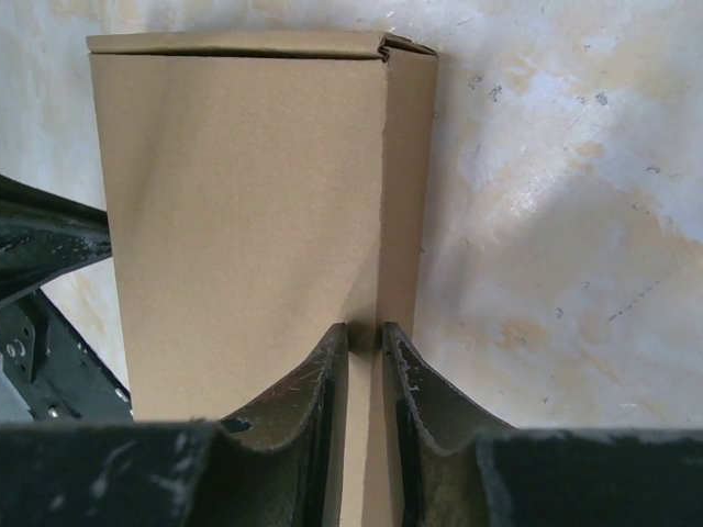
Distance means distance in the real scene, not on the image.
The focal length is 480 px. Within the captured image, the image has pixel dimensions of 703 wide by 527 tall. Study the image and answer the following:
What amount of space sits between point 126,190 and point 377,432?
0.133 m

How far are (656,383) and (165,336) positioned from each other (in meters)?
0.181

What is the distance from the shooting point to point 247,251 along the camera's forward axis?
0.163 meters

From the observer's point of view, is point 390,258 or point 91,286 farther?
point 91,286

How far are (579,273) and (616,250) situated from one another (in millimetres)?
12

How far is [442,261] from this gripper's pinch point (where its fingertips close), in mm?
35

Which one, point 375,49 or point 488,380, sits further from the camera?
point 488,380

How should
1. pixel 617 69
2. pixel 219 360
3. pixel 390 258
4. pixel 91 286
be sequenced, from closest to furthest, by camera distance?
pixel 617 69 < pixel 390 258 < pixel 219 360 < pixel 91 286

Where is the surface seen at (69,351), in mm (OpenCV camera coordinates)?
(-194, 61, 337)

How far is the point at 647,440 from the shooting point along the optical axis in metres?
0.032

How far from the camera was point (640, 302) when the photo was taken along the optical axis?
0.125 metres

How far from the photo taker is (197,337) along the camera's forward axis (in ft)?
0.629

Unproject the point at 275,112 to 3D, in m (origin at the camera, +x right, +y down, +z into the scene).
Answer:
(-0.022, -0.044, 0.141)

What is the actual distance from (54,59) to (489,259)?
0.815 ft

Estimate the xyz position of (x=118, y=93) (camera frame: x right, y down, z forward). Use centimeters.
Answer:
(-8.5, -6.2, 17.8)

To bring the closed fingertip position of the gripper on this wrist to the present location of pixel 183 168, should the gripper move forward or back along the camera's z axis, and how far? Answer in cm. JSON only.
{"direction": "forward", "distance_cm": 2.1}

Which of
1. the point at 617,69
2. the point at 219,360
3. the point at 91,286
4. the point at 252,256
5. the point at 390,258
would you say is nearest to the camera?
the point at 617,69

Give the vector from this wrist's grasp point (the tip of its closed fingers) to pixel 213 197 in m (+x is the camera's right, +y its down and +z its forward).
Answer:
(-0.052, -0.044, 0.016)

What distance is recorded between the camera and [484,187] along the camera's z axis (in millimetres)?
142

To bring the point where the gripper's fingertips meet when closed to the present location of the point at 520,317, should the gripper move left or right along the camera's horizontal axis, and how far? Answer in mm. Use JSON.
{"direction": "right", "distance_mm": 48}

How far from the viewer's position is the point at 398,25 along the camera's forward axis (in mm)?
144

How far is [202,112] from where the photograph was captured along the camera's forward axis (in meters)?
0.157

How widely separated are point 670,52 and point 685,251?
0.161 feet

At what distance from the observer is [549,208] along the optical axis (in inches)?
5.23

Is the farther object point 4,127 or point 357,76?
point 4,127

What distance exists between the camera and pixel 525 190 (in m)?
0.135

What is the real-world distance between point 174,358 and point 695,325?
188mm
